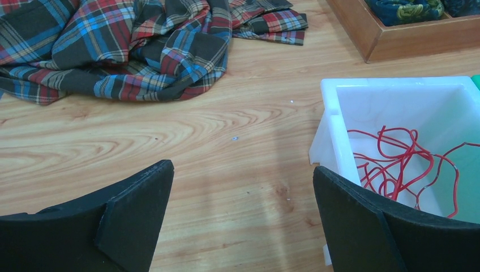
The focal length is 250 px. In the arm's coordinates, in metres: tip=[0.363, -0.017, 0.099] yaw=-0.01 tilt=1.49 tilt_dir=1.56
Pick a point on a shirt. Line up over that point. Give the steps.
Shirt: at (132, 50)
Going straight down, the gripper lands at: (249, 215)
Offset right in the image ≈ -0.155 m
Offset up in the image ≈ 0.207 m
Image right, in the arm's axes = (cos(yaw), sin(yaw)) = (cos(-0.01), sin(-0.01)) = (1.000, -0.010)
Image up, in the arm's axes = (-sin(yaw), cos(yaw)) = (0.010, 1.000)
Move = offset right × image right + offset up × image up = -0.155 × (1.000, -0.010) + 0.207 × (0.010, 1.000) = (-0.153, 0.209) m
Goal = tip + move = (0.363, -0.017) + (-0.153, 0.209) = (0.210, 0.192) m
Distance to move = √((-0.153)² + 0.209²) = 0.259 m
Lined up before moving (within 0.02 m)? 0.259 ≥ 0.02, so no
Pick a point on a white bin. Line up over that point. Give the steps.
White bin: at (431, 105)
Going straight down, the gripper lands at: (249, 215)
Offset right in the image ≈ 0.154 m
Offset up in the image ≈ 0.072 m
Image right, in the arm's axes = (cos(yaw), sin(yaw)) = (cos(-0.01), sin(-0.01)) = (1.000, -0.010)
Image up, in the arm's axes = (-sin(yaw), cos(yaw)) = (0.010, 1.000)
Move = offset right × image right + offset up × image up = 0.154 × (1.000, -0.010) + 0.072 × (0.010, 1.000) = (0.155, 0.070) m
Goal = tip + move = (0.363, -0.017) + (0.155, 0.070) = (0.518, 0.053) m
Distance to move = √(0.155² + 0.070²) = 0.170 m
Lined up before moving (within 0.02 m)? 0.170 ≥ 0.02, so no
